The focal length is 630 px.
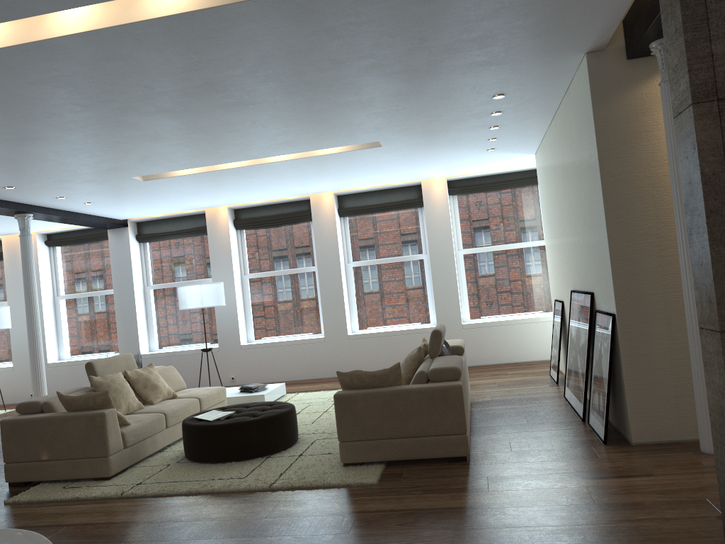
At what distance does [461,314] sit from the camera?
33.5ft

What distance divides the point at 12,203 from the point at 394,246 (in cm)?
560

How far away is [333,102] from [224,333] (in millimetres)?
6123

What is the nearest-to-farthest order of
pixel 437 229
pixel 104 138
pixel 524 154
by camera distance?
1. pixel 104 138
2. pixel 524 154
3. pixel 437 229

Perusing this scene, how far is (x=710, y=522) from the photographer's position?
127 inches

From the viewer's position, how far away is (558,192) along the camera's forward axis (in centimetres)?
700

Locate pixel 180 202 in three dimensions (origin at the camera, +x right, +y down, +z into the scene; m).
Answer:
(-2.79, -1.06, 9.64)

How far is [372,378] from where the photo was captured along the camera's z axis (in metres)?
4.92

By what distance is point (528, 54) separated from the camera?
4.71 m

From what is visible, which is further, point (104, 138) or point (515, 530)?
point (104, 138)

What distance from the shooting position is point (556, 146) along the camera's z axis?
6.73 metres

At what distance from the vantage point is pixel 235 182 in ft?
27.8

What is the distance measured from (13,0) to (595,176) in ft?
13.4

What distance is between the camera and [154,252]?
441 inches

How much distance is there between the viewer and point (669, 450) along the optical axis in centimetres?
448

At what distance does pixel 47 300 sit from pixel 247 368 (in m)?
3.99

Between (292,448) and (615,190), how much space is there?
11.4 feet

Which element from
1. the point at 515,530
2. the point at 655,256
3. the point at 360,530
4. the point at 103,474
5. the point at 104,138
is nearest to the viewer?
the point at 515,530

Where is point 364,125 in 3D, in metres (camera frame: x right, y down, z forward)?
(0.02, -1.46, 6.25)

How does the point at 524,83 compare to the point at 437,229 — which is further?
the point at 437,229

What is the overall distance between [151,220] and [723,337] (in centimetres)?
1000

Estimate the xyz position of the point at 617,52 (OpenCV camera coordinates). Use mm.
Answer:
(1939, -1670, 4771)

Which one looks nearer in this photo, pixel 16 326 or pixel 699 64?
pixel 699 64
